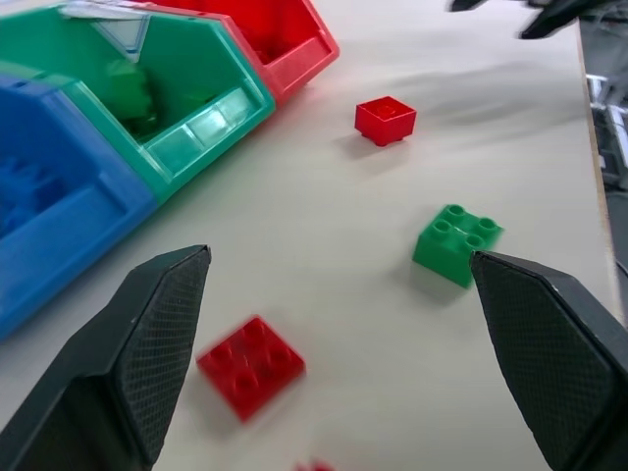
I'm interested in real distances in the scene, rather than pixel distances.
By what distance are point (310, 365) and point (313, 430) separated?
0.086 ft

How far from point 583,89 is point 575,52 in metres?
0.10

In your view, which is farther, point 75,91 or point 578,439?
point 75,91

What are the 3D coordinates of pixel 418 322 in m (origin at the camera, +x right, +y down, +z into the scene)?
(0.047, 0.039, 0.176)

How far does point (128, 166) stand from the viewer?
0.19m

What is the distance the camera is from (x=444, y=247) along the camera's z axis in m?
0.19

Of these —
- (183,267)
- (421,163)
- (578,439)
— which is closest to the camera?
(578,439)

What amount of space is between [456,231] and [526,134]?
156 mm

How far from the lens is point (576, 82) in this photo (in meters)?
0.36

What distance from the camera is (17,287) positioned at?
0.15 meters

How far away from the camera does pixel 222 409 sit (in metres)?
0.15

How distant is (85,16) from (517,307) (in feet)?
1.11

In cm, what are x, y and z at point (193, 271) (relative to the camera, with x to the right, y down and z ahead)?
(-2.8, 0.8, 9.1)

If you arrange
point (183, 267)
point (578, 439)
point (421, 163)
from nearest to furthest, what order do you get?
point (578, 439), point (183, 267), point (421, 163)

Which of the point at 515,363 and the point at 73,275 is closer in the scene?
the point at 515,363

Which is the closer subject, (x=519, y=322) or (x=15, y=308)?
(x=519, y=322)

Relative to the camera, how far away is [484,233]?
0.620 ft

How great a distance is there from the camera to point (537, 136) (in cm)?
29.2

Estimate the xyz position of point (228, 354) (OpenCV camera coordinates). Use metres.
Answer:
(-0.034, 0.047, 0.155)

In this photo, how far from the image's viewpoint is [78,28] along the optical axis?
0.28 m

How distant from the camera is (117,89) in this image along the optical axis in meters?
0.27

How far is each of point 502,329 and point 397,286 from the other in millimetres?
105

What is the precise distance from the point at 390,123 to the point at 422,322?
15.4cm
